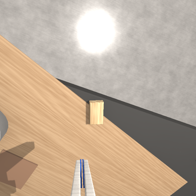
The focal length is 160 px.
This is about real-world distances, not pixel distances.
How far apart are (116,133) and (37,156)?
151 millimetres

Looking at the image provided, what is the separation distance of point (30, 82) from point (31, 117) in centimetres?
6.0

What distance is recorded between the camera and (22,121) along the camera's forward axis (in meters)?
0.251

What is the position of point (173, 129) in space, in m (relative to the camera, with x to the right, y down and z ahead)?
(0.140, 0.059, 0.306)

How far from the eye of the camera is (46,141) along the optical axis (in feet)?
0.887

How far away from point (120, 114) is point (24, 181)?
0.223 metres

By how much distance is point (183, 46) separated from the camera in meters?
0.997

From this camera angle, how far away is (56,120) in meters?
0.260

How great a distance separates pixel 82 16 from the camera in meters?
0.845

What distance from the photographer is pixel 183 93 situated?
110.8 cm

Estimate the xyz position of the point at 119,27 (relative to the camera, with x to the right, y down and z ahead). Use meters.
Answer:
(0.116, -0.394, 0.897)

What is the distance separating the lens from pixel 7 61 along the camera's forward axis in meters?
0.217

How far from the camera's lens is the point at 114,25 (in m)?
0.889

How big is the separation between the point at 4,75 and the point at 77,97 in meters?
0.115
